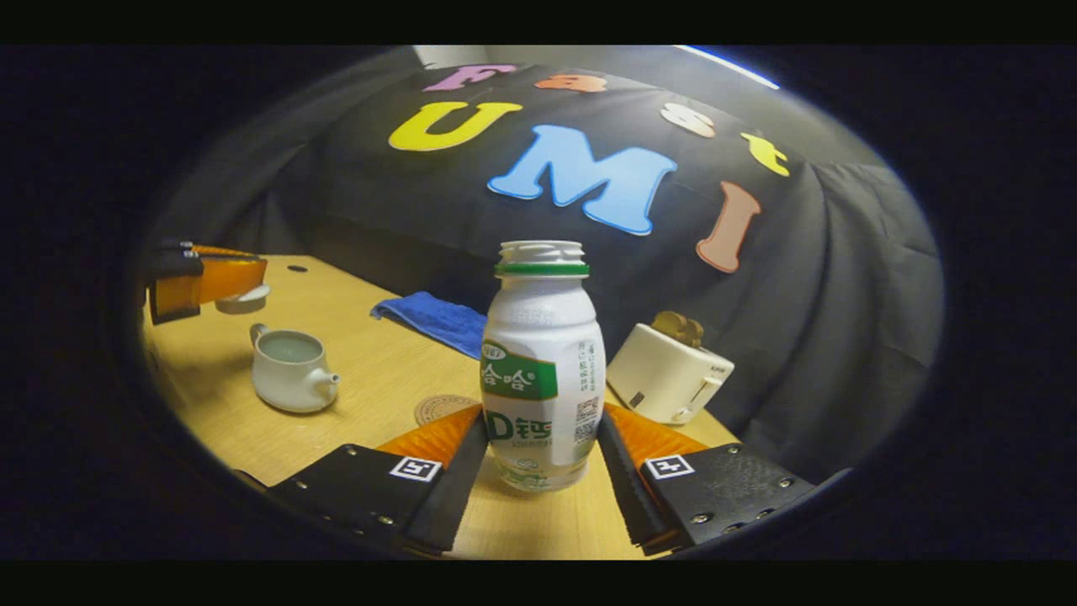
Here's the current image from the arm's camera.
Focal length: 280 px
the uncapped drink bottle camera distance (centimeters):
10.4
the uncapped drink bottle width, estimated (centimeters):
5.4
